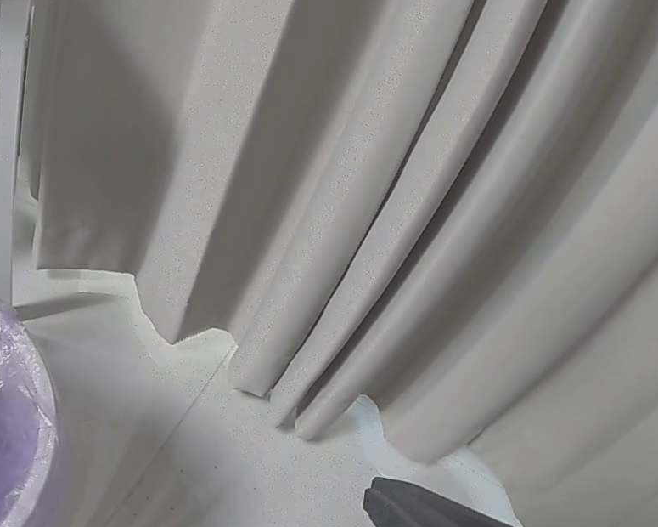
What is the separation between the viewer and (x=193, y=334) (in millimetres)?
576

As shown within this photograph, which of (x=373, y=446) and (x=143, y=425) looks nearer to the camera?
(x=143, y=425)

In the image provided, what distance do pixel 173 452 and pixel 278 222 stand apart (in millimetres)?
300

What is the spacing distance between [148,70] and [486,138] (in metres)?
0.353

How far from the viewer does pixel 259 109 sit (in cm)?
39.6

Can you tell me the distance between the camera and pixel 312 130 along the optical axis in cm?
46.7

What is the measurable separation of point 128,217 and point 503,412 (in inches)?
22.60

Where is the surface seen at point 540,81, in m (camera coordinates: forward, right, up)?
(0.326, 0.166, 0.131)

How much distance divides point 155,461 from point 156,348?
169mm

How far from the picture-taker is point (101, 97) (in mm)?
435

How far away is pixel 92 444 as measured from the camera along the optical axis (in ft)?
1.383

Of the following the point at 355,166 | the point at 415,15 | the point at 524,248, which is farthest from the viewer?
the point at 524,248

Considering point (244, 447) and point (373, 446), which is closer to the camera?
point (244, 447)

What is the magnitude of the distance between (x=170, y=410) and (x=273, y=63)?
0.413 meters

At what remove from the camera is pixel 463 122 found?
13.51 inches

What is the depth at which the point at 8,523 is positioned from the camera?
0.155 metres

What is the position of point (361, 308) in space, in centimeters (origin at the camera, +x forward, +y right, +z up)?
(43.9, 3.2, -4.2)

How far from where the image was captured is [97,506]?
37.5cm

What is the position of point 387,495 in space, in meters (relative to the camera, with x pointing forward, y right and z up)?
(0.093, 0.015, -0.049)

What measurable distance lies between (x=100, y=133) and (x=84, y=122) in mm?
25

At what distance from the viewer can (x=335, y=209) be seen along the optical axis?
425 mm

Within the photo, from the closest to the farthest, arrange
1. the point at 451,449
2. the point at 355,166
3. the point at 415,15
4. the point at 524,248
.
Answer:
the point at 415,15 → the point at 355,166 → the point at 524,248 → the point at 451,449

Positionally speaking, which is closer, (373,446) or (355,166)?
(355,166)
